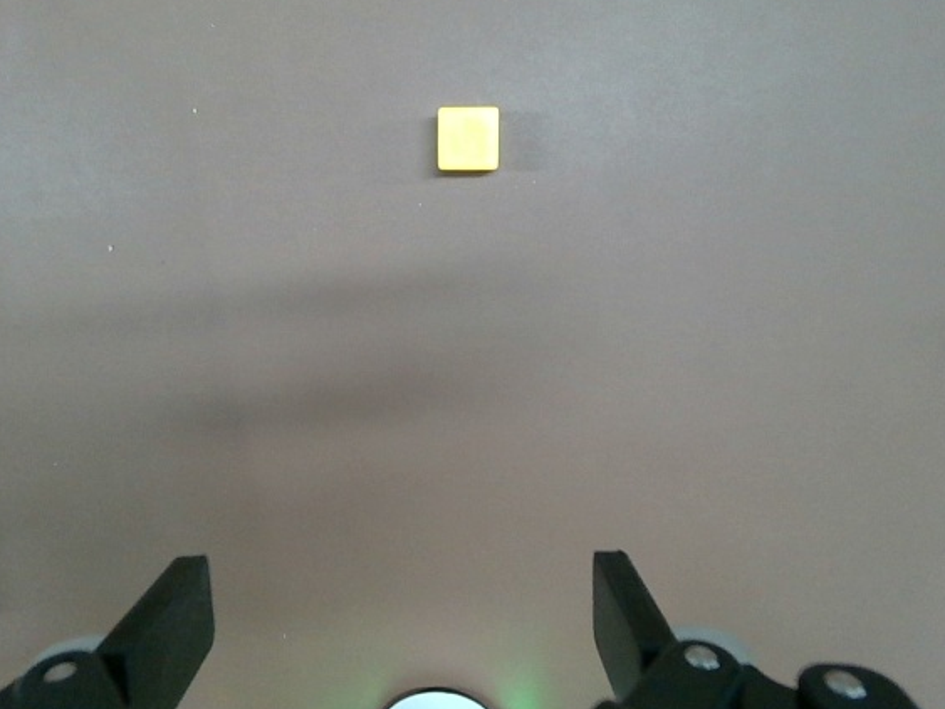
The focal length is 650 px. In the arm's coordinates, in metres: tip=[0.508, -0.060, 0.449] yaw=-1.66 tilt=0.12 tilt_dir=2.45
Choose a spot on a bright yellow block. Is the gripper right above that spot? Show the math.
Bright yellow block: at (469, 130)
Going straight down, the gripper lands at: (462, 286)
Offset right in the picture: about 0.008 m
Offset up in the picture: about 0.137 m
Picture right, in the arm's axes = (cos(yaw), sin(yaw)) = (cos(-1.66), sin(-1.66)) = (-0.089, -0.996)
Picture up, in the arm's axes = (-sin(yaw), cos(yaw)) = (0.996, -0.089)
Move = offset right * picture right + offset up * picture up = 0.008 * (-0.089, -0.996) + 0.137 * (0.996, -0.089) = (0.136, -0.020) m
Goal = tip + move = (0.508, -0.060) + (0.136, -0.020) = (0.644, -0.080) m
Distance to move = sqrt(0.136^2 + (-0.020)^2) = 0.137 m
Lined up (within 0.02 m)? 0.137 >= 0.02, so no
